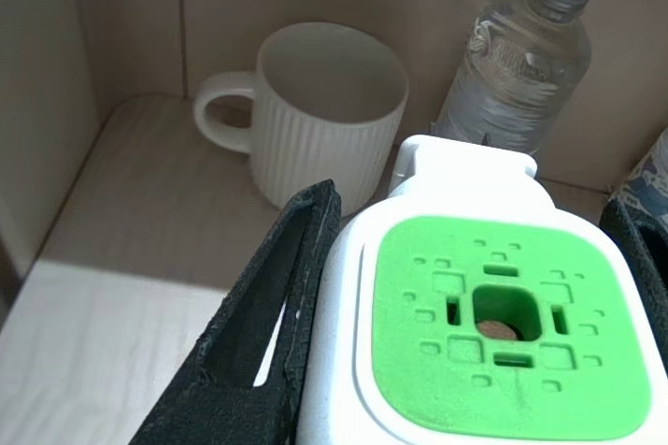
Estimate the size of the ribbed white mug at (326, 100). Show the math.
Actual size: about 11.6 cm
Edge pixels: (252, 174), (383, 44)
Size in the image = sqrt((383 - 252)^2 + (174 - 44)^2) = 185 px
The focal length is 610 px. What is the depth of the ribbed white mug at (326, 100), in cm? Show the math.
Depth = focal length * actual size / size in the image = 610 * 11.6 / 185 = 38.2 cm
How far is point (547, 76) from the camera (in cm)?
33.1
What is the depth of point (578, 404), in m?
0.07
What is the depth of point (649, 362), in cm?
8.1
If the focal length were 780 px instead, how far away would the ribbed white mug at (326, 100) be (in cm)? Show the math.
Depth = focal length * actual size / size in the image = 780 * 11.6 / 185 = 48.9 cm
